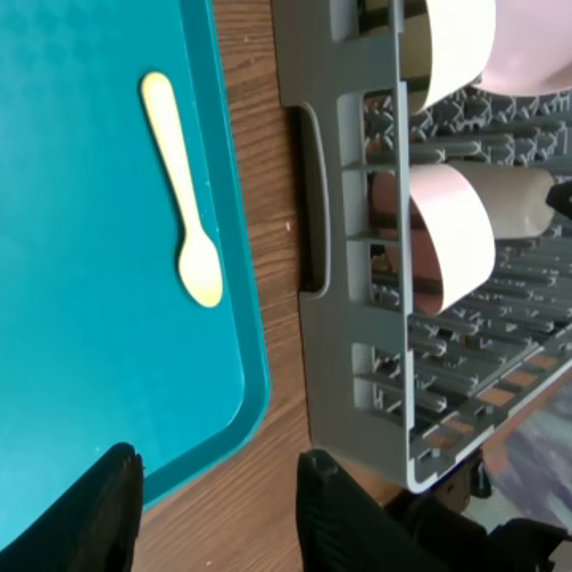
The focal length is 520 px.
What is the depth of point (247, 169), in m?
0.395
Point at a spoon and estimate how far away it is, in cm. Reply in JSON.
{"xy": [199, 269], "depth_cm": 36.7}
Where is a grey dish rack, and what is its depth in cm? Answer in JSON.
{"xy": [490, 366], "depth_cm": 57.4}
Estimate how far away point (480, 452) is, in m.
0.675
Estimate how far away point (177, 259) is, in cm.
36.5
